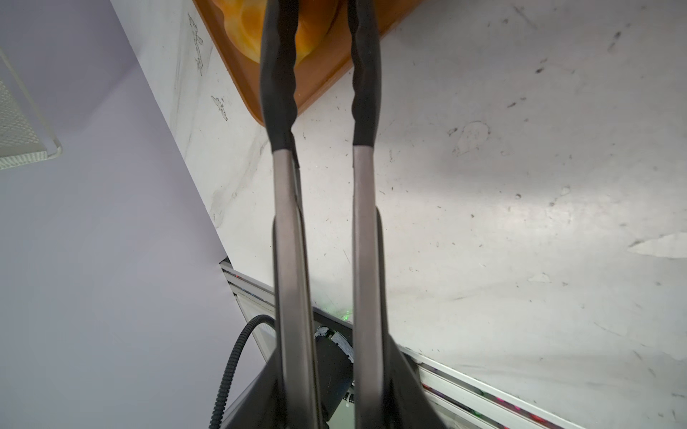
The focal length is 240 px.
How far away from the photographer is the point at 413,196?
6.17 inches

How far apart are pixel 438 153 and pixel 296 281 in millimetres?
110

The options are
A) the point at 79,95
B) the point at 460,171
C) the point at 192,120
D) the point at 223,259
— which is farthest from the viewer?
the point at 223,259

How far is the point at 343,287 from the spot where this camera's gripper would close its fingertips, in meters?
0.157

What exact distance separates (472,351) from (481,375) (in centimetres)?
2.1

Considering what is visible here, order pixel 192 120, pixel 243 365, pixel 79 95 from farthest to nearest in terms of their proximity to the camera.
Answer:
pixel 243 365
pixel 79 95
pixel 192 120

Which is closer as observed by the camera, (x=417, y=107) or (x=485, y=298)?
(x=417, y=107)

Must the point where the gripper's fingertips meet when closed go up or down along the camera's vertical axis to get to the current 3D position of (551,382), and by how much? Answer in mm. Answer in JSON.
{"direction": "down", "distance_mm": 49}

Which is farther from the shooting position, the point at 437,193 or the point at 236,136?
the point at 236,136

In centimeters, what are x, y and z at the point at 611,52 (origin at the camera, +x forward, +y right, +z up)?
(8.5, 9.7, 5.2)

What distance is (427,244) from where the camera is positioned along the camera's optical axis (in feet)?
0.543

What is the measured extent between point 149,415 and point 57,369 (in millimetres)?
171

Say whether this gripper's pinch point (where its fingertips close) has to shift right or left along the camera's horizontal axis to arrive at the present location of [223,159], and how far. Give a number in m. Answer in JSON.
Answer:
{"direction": "left", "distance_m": 0.140}

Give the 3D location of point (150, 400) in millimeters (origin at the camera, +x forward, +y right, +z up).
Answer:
(442, -343, -326)

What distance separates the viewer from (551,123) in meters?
0.102

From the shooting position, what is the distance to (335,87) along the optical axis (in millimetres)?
160

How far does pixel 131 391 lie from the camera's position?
422mm

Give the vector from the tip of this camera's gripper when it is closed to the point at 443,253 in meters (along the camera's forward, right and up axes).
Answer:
(0.066, 0.071, 0.025)

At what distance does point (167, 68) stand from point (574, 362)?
1.452 ft

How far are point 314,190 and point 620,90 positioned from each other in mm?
180

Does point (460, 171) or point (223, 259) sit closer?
point (460, 171)

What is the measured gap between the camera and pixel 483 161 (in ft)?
0.405

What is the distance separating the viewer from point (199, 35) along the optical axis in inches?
8.91

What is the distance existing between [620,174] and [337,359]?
0.245 metres

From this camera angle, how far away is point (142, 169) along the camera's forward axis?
1.295 feet

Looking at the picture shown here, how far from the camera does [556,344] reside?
0.138 meters

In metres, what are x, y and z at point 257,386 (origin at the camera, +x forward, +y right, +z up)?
(0.068, -0.022, -0.046)
